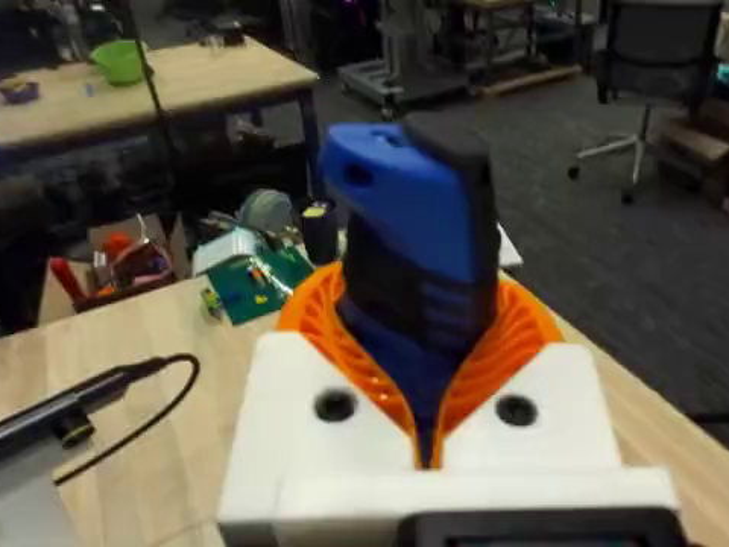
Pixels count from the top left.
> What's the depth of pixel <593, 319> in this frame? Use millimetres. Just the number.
1944
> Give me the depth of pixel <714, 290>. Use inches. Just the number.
79.6
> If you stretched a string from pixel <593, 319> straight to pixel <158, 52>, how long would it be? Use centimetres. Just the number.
208.1
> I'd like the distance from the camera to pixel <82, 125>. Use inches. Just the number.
68.6
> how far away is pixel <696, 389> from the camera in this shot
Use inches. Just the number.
64.7
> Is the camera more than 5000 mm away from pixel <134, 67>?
No.
